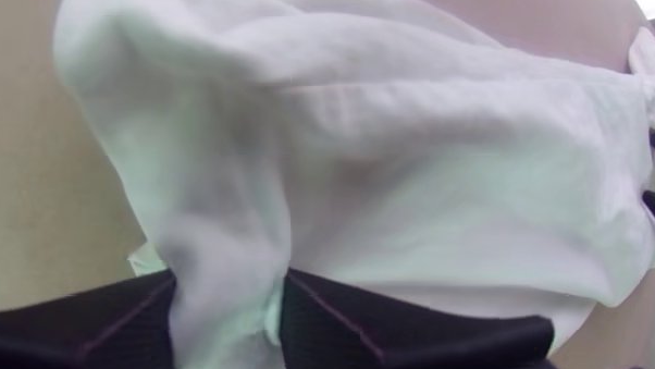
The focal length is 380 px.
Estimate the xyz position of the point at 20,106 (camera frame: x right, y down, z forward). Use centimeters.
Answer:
(-7.6, -2.0, 7.0)

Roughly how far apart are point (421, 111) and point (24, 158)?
0.122 metres

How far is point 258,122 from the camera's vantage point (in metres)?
0.104

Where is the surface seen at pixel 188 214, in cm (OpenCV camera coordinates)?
(-3.7, 0.8, 9.7)

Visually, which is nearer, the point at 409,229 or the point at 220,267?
the point at 220,267

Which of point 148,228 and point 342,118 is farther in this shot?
point 342,118

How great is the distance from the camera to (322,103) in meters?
0.112

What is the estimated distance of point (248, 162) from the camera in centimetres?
10.5

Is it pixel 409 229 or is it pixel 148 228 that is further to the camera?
pixel 409 229

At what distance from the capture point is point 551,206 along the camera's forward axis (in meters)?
0.167

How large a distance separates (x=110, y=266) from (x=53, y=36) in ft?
0.210

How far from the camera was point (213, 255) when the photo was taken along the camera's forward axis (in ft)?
0.319

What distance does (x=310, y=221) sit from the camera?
0.386 ft

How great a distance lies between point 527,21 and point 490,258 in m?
0.115

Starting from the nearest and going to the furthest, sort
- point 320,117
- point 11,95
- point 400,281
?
point 11,95, point 320,117, point 400,281

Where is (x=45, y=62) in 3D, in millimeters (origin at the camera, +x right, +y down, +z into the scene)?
(-70, -32, 72)

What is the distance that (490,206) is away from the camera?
152 millimetres

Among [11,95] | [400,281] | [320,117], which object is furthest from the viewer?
[400,281]

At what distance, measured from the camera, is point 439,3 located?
12.8 centimetres

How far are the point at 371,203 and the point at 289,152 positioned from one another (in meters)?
0.034

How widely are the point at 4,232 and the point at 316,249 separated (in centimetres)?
9.3

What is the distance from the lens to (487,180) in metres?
0.148

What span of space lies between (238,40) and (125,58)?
32 millimetres
